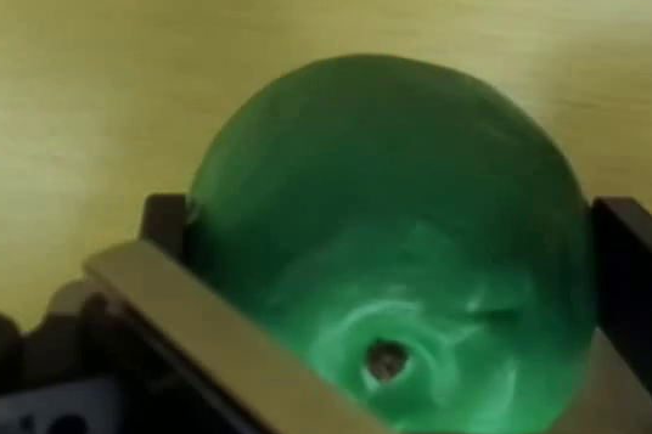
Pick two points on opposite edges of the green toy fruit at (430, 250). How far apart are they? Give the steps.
True size ≈ 6.9 cm
Edge pixels: (246, 102), (583, 374)
Size in the image = √((583 - 246)² + (374 - 102)²) = 433 px
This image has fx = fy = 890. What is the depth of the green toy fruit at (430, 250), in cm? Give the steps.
Distance from the camera = focal length × true size / size in the image = 890 × 6.9 / 433 = 14.2 cm
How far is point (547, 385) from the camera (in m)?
0.14
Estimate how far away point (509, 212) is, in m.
0.14
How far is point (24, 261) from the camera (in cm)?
35.6
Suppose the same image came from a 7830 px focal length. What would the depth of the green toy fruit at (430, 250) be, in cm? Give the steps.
Distance from the camera = focal length × true size / size in the image = 7830 × 6.9 / 433 = 124.8 cm
